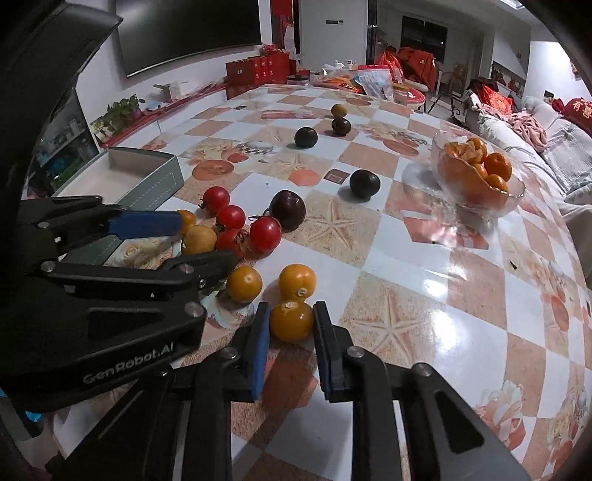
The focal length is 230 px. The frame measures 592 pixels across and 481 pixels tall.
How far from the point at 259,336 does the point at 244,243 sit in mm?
71

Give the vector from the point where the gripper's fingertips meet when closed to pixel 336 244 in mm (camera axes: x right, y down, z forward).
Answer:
(31, -43, 30)

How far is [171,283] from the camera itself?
7.9cm

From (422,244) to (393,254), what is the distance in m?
0.03

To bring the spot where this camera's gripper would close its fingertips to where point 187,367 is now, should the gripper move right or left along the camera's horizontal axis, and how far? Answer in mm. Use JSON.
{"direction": "left", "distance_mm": 41}

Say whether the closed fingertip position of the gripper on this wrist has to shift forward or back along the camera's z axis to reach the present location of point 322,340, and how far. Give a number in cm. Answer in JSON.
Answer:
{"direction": "back", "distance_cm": 4.2}

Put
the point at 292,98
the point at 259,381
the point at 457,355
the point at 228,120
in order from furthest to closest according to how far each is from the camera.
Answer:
the point at 292,98
the point at 228,120
the point at 457,355
the point at 259,381

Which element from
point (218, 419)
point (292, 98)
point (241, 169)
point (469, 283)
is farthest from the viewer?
point (292, 98)

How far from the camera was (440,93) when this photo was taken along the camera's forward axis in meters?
1.62

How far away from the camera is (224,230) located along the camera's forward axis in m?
0.16

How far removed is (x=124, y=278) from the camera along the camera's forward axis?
2.59 inches

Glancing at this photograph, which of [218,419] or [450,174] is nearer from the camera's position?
[218,419]

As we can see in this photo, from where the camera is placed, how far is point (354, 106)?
0.36 meters

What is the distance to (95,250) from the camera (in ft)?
0.46

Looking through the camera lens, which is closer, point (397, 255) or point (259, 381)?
point (259, 381)

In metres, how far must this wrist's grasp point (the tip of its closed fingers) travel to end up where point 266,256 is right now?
0.05

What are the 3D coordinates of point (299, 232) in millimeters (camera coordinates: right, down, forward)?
(6, -15, 167)

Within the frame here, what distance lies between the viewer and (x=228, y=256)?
0.13 m

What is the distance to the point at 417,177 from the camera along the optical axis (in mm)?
213

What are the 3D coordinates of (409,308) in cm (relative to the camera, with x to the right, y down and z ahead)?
(7.4, 3.5, 12.5)

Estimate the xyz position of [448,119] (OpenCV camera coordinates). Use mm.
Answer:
(1955, -1656, 1934)

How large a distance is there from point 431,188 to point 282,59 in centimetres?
259.3

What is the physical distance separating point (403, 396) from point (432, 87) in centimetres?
271.1

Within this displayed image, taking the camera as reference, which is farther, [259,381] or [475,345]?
[475,345]

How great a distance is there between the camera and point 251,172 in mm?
218

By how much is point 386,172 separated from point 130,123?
1.99 metres

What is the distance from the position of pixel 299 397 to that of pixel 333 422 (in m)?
0.02
